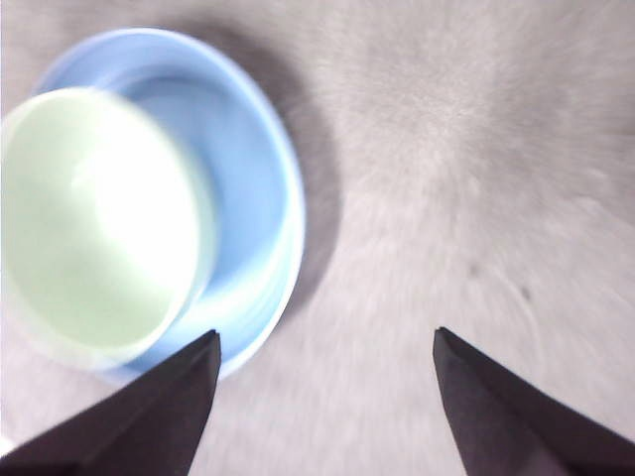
Relative to the spot at (60, 457), the spot at (256, 430) is further back by twenty centimetres.
From where the picture was taken, the spot at (324, 193) is about twenty-three centimetres away.
The spot at (57, 316) has a depth from the camera of twenty-five centimetres.
The spot at (436, 405) has a depth from the camera of twenty-three centimetres.
The Euclidean distance from the spot at (256, 430) to the spot at (57, 316) measures thirteen centimetres.
In this image, the depth of the spot at (200, 313) is roughly twenty-seven centimetres.
The photo places the spot at (242, 59) at a depth of twenty-four centimetres.
